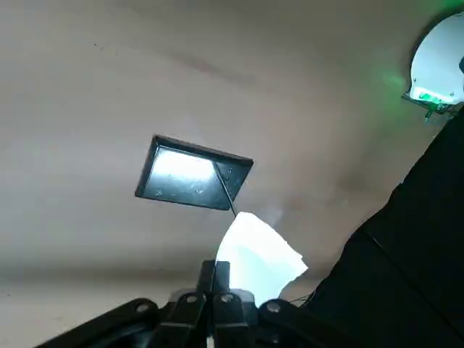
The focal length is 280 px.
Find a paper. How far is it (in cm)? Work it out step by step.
Position in the image: (264, 264)
Opposite edges: (226, 234), (283, 288)
Apparent span = sqrt((283 - 226)**2 + (288 - 234)**2) = 79 px
Actual span ~ 5.0 cm
Depth = focal length * actual span / apparent span = 280 * 5.0 / 79 = 17.7 cm
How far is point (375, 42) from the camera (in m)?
0.519
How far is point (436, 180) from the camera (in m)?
0.728
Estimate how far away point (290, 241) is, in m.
0.789
